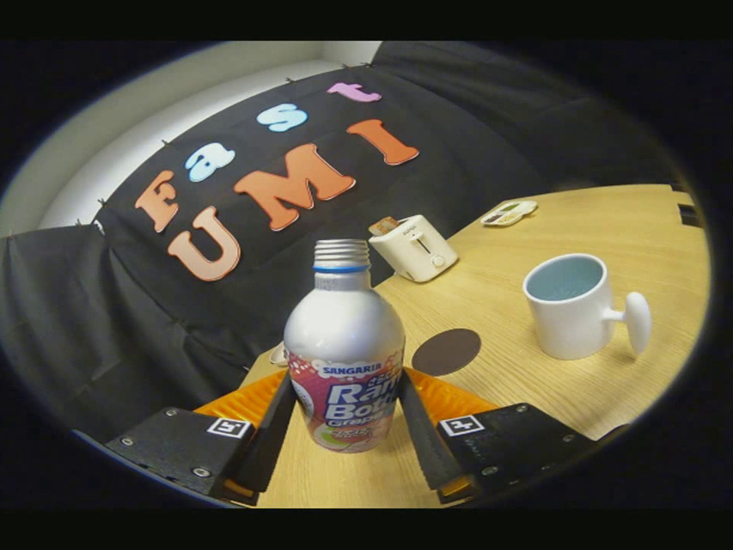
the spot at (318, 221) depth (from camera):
0.84 metres
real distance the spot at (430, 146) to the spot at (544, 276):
0.84 metres
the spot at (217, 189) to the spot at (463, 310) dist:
0.92 metres
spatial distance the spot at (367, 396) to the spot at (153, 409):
1.01 metres
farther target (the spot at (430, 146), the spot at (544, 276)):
the spot at (430, 146)
